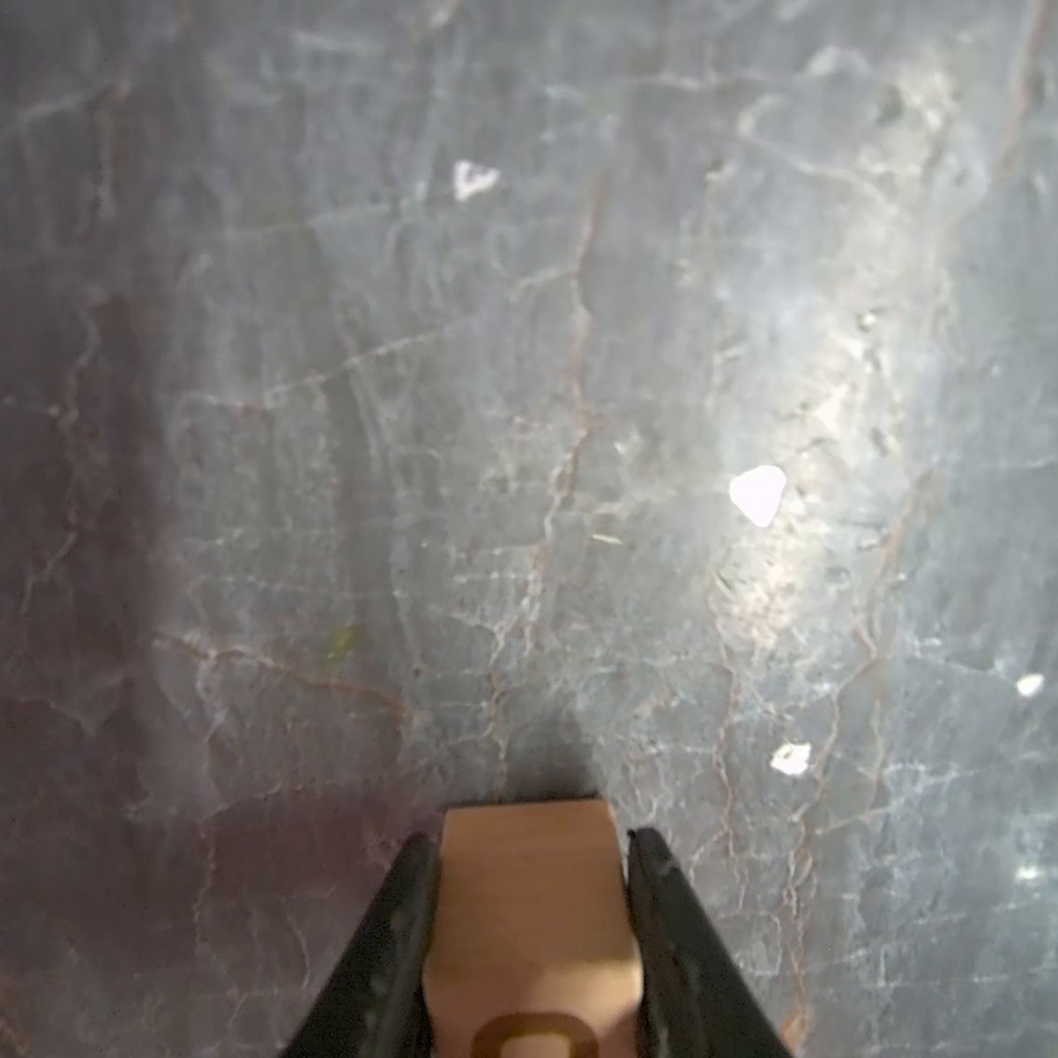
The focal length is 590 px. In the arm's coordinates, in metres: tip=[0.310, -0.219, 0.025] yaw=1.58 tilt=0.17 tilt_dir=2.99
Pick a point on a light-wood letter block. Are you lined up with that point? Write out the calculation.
Light-wood letter block: at (532, 906)
Where the gripper would land: (533, 860)
Error right in the picture ≈ 0.000 m
Error up in the picture ≈ 0.003 m
Picture right, in the arm's axes = (cos(yaw), sin(yaw)) = (cos(1.58), sin(1.58)) = (-0.009, 1.000)
Picture up, in the arm's axes = (-sin(yaw), cos(yaw)) = (-1.000, -0.009)
Move = error right × picture right + error up × picture up = 0.000 × (-0.009, 1.000) + 0.003 × (-1.000, -0.009) = (-0.003, 0.000) m
Goal = tip + move = (0.310, -0.219) + (-0.003, 0.000) = (0.307, -0.219) m
Length of the move = √((-0.003)² + 0.000²) = 0.003 m
Lined up (within 0.02 m)? 0.003 < 0.02, so yes
